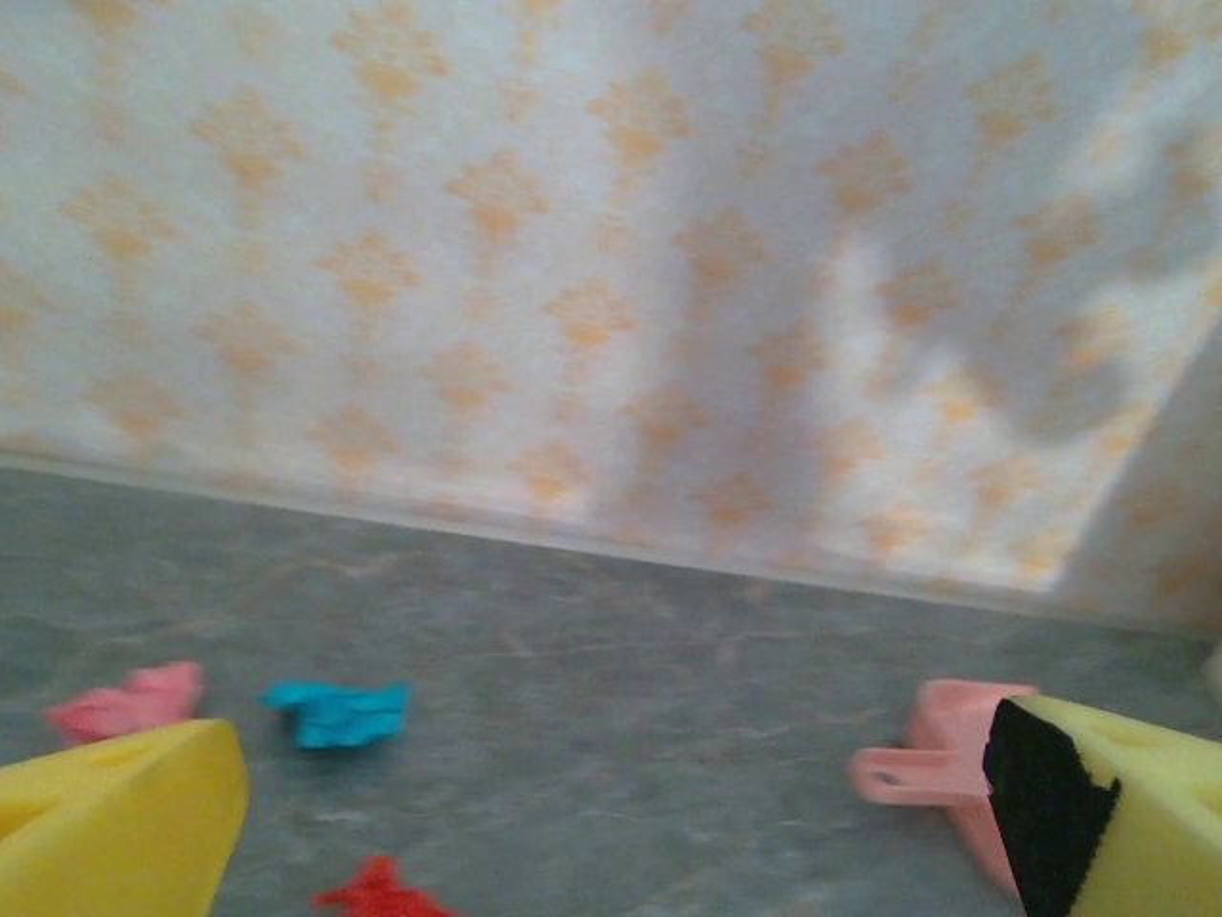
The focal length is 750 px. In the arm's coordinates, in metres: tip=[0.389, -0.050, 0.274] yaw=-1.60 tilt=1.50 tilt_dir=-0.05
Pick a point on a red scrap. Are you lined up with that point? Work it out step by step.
Red scrap: at (379, 891)
Where the gripper would land if lowered vertically: below the picture
Offset right in the picture ≈ -0.030 m
Offset up in the picture ≈ 0.110 m
Picture right, in the arm's axes = (cos(yaw), sin(yaw)) = (cos(-1.60), sin(-1.60)) = (-0.029, -1.000)
Picture up, in the arm's axes = (-sin(yaw), cos(yaw)) = (1.000, -0.029)
Move = offset right × picture right + offset up × picture up = -0.030 × (-0.029, -1.000) + 0.110 × (1.000, -0.029) = (0.111, 0.027) m
Target = tip + move = (0.389, -0.050) + (0.111, 0.027) = (0.500, -0.023) m
Length of the move = √(0.111² + 0.027²) = 0.114 m
Lined up (within 0.02 m)? 0.114 ≥ 0.02, so no
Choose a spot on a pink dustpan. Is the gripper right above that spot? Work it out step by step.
Pink dustpan: at (955, 736)
Where the gripper would land if lowered vertically: below the picture
Offset right in the picture ≈ 0.271 m
Offset up in the picture ≈ 0.241 m
Picture right, in the arm's axes = (cos(yaw), sin(yaw)) = (cos(-1.60), sin(-1.60)) = (-0.029, -1.000)
Picture up, in the arm's axes = (-sin(yaw), cos(yaw)) = (1.000, -0.029)
Move = offset right × picture right + offset up × picture up = 0.271 × (-0.029, -1.000) + 0.241 × (1.000, -0.029) = (0.233, -0.278) m
Target = tip + move = (0.389, -0.050) + (0.233, -0.278) = (0.622, -0.328) m
Length of the move = √(0.233² + (-0.278)²) = 0.363 m
Lined up (within 0.02 m)? 0.363 ≥ 0.02, so no
